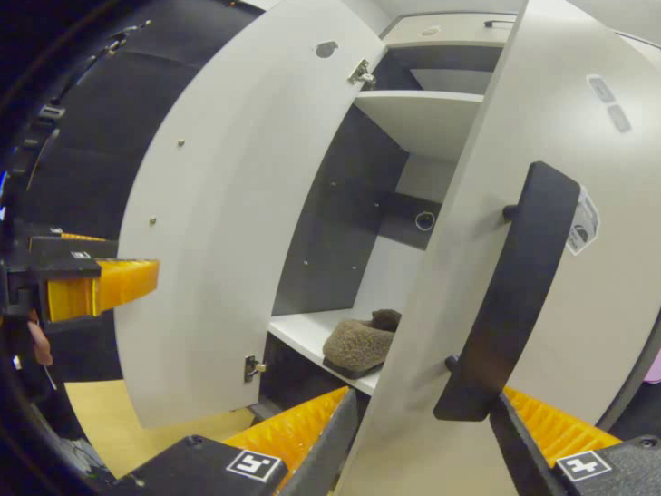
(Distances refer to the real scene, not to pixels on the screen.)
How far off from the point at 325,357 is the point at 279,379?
0.227 m

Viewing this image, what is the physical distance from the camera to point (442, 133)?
1.572 feet

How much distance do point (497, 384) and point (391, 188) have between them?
23.51 inches

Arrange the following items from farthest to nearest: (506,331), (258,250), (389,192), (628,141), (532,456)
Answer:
1. (389,192)
2. (258,250)
3. (628,141)
4. (506,331)
5. (532,456)

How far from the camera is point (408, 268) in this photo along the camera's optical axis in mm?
612

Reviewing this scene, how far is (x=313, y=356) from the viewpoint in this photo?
38.6 centimetres

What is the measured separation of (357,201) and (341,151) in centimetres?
12.9

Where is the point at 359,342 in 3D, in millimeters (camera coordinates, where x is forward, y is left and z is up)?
(322, -30, -125)

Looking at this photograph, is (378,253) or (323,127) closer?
(323,127)

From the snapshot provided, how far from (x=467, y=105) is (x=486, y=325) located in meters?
0.385

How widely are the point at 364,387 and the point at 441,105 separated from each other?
18.72 inches

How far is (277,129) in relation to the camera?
0.364 m

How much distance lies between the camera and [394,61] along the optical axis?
0.467 metres

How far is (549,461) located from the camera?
1.84 inches

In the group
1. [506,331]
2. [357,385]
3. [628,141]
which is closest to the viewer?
[506,331]

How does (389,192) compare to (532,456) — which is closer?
(532,456)

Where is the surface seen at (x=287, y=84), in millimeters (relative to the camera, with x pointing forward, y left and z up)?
(343, 80, 256)

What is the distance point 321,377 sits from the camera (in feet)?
1.992

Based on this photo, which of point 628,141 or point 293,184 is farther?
point 293,184

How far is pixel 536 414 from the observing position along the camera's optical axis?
8.0cm

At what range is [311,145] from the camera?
1.382ft

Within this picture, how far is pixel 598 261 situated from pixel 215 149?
1.324ft

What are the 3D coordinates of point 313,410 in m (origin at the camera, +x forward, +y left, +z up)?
(0.117, 0.014, -0.085)
